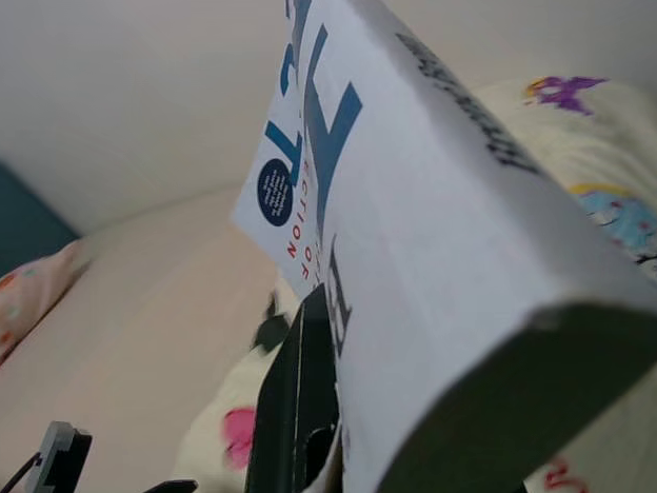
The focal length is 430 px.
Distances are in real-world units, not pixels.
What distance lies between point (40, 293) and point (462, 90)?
1.386 meters

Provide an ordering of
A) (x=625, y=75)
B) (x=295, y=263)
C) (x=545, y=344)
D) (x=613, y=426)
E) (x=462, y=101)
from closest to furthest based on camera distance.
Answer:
(x=545, y=344) < (x=462, y=101) < (x=295, y=263) < (x=613, y=426) < (x=625, y=75)

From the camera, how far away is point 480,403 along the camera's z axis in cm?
4.5

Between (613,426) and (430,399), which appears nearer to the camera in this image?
(430,399)

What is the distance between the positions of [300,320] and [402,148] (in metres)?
0.039

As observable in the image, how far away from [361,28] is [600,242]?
5.2 cm

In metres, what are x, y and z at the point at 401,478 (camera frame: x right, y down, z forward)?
(0.009, 0.028, 0.052)

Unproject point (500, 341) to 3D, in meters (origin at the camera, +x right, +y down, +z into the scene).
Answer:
(0.016, 0.009, 0.040)

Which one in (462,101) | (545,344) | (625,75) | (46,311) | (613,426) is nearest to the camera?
(545,344)

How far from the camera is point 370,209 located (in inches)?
2.50

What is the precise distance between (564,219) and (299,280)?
0.132 metres

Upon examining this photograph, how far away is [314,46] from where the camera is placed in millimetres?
88

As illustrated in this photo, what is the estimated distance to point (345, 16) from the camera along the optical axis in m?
0.077

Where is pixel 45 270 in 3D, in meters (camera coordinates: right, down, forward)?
(-0.813, 0.068, 1.212)

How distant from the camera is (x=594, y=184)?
0.545m

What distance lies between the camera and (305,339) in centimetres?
7.6

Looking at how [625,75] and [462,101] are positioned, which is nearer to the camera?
[462,101]

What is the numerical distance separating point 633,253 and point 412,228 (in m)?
0.513

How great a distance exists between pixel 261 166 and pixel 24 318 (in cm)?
124.3

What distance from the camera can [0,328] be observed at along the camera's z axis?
1.076 meters

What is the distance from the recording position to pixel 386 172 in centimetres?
6.1

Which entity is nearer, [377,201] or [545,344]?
[545,344]

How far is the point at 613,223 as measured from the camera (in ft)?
1.602
